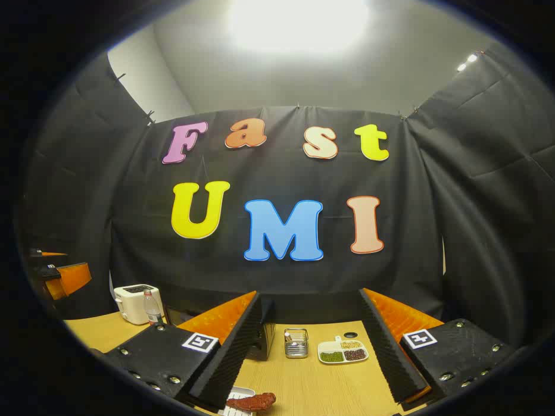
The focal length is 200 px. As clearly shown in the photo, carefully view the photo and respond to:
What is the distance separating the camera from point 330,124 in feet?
3.292

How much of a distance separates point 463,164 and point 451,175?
0.098 metres

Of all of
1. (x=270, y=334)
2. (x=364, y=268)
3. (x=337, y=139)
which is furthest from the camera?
(x=337, y=139)

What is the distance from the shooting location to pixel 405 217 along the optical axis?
76.1 cm

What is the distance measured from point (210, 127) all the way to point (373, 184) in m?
1.046

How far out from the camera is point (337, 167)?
35.25 inches

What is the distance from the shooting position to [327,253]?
0.782 m

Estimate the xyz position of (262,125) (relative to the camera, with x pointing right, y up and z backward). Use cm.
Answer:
(-10.4, 55.0, -104.2)

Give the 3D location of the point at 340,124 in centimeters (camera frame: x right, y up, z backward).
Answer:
(35.6, 57.4, -99.9)

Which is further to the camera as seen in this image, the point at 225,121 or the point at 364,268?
the point at 225,121

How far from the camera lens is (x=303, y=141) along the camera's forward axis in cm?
96.6

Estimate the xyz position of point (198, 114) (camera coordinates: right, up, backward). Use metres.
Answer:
(-0.598, 0.759, -1.157)

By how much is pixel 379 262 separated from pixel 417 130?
90.9 cm

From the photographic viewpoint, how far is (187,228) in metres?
0.880

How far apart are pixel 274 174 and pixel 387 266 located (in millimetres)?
730

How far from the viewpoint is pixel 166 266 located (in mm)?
834

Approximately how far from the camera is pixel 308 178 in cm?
89.0

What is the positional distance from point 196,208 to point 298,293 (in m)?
0.665

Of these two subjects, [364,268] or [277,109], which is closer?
[364,268]

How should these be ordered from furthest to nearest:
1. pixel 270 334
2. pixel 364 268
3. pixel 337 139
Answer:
pixel 337 139
pixel 364 268
pixel 270 334

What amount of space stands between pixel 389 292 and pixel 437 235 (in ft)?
1.293

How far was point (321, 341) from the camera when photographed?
0.518 m

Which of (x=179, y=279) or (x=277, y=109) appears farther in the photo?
(x=277, y=109)
